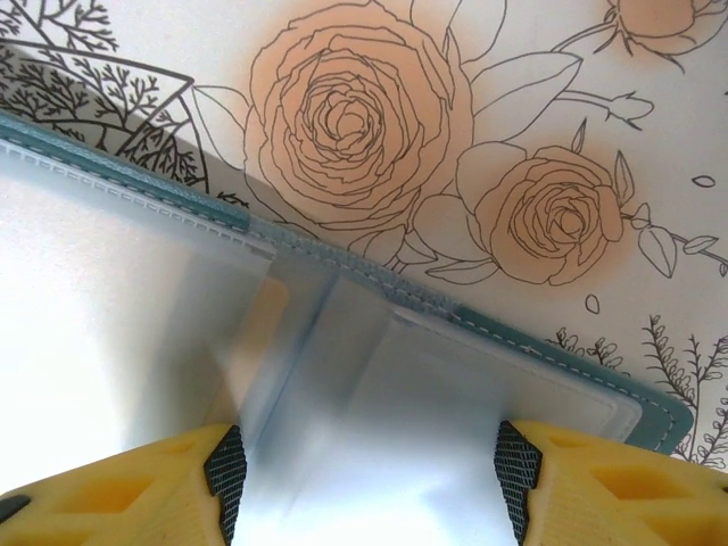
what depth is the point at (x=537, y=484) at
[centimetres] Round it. ~8 cm
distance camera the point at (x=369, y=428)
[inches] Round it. ~4 in
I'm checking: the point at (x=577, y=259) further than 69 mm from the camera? yes
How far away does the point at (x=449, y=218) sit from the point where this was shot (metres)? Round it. ~0.08 m
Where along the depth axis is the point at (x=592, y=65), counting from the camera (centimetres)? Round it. ~8 cm
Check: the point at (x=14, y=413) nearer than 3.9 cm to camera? no
